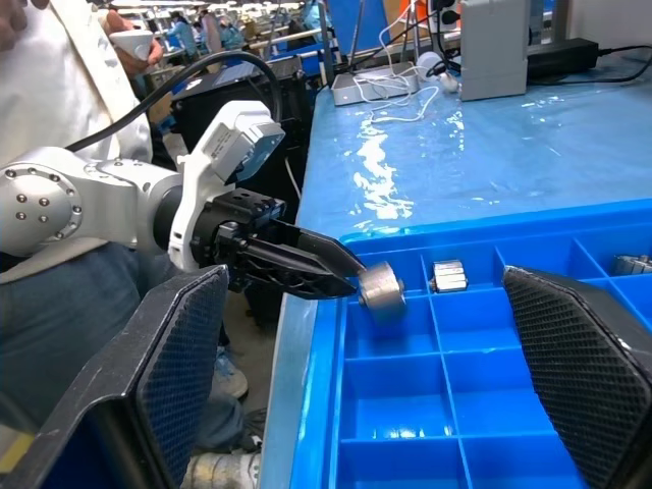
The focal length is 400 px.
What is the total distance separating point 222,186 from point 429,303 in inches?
5.77

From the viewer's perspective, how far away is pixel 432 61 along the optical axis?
2.908 ft

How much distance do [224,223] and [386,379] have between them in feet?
0.418

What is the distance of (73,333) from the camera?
1.691 ft

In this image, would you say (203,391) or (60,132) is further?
(60,132)

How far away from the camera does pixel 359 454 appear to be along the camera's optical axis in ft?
0.592

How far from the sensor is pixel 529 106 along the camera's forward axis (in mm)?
656

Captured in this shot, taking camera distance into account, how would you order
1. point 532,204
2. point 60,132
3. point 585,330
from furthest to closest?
1. point 60,132
2. point 532,204
3. point 585,330

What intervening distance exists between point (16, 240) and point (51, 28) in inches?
16.25

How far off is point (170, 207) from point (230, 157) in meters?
0.058

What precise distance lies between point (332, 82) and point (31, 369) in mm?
923

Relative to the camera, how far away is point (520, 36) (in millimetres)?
686

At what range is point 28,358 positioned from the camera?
1.581 feet

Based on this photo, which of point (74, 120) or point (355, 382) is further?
point (74, 120)

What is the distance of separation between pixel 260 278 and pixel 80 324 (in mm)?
413

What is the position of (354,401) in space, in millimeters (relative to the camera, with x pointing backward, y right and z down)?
(-226, 18, 89)

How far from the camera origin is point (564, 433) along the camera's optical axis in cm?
7.7

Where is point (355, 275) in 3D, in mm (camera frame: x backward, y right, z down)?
(-254, 20, 19)

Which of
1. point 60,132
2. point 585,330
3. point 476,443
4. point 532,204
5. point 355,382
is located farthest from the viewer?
point 60,132

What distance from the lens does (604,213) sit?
0.265 metres

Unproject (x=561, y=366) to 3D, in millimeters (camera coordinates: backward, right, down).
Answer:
(-78, 47, 24)

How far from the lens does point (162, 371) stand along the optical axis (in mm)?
65
